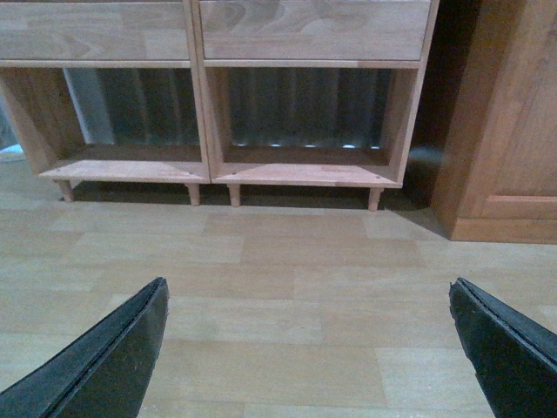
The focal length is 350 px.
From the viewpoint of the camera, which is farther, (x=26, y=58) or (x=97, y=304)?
(x=26, y=58)

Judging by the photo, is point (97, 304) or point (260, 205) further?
point (260, 205)

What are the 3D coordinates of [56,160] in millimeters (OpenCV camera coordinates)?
(-797, -188, 1230)

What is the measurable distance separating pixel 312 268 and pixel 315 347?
23.2 cm

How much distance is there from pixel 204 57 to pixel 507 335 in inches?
38.41

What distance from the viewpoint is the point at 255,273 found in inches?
34.50

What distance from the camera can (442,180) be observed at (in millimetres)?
1063

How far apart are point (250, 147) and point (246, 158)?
0.103 meters

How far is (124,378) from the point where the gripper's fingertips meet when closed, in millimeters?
50

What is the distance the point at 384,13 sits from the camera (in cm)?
82.6

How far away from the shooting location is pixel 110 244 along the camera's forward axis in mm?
963

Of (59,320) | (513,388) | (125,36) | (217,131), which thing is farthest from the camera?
(217,131)

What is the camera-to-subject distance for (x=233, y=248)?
3.135ft

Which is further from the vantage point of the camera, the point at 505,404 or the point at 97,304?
the point at 97,304

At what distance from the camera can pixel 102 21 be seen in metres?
0.877

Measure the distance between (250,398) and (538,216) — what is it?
0.932 m

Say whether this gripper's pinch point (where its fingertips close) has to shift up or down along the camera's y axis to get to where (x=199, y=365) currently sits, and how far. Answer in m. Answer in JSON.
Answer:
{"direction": "down", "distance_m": 0.269}

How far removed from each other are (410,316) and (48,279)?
86.5 cm

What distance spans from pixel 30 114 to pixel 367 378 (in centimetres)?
124.0

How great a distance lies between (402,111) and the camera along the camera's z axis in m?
1.050

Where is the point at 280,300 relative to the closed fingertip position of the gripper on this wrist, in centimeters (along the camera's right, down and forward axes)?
(-0.3, 17.9, 70.4)

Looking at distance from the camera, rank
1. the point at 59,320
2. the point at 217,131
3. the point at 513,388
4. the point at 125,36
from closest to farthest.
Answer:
the point at 513,388, the point at 59,320, the point at 125,36, the point at 217,131

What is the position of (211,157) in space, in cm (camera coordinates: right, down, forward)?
(-21.6, -17.9, 110.8)

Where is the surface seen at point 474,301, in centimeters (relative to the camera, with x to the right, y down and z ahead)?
(5.1, 2.3, 8.9)

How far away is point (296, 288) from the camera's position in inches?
32.83

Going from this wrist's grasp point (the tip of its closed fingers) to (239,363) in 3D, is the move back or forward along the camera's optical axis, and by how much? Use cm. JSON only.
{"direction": "forward", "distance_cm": 56.6}

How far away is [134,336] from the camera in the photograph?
8.0 centimetres
